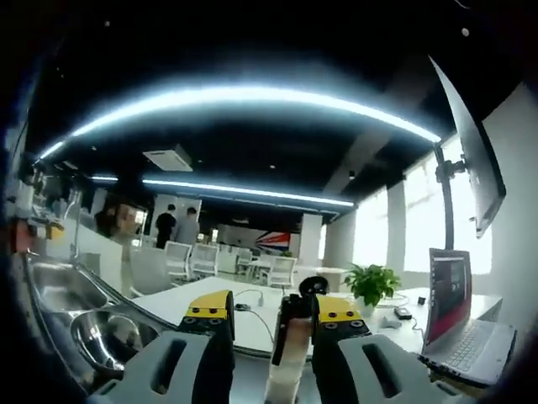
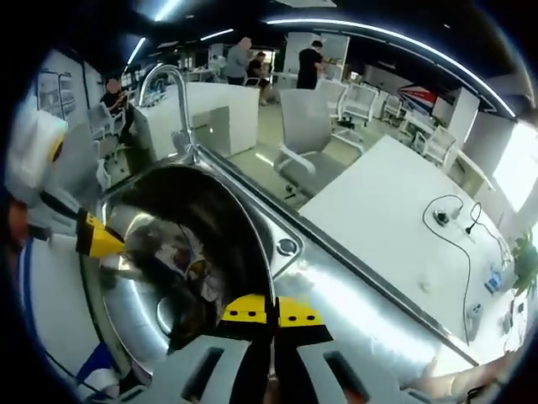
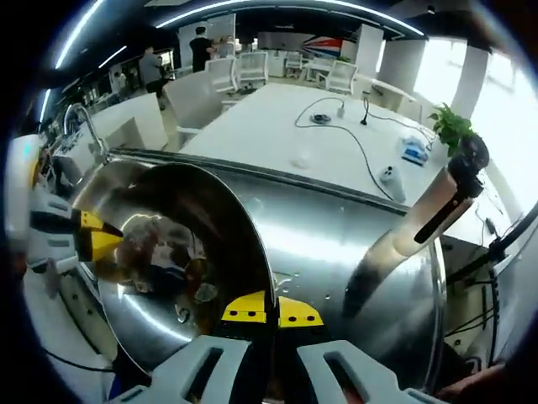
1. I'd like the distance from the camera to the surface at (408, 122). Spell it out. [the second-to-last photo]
eight feet
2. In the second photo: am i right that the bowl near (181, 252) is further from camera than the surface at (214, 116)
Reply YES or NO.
NO
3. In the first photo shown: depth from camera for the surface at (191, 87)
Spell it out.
six feet
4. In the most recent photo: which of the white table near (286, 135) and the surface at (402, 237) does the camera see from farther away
the white table near (286, 135)
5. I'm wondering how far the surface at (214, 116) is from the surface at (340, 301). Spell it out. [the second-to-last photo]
six feet
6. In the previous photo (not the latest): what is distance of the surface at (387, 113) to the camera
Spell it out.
thirteen feet
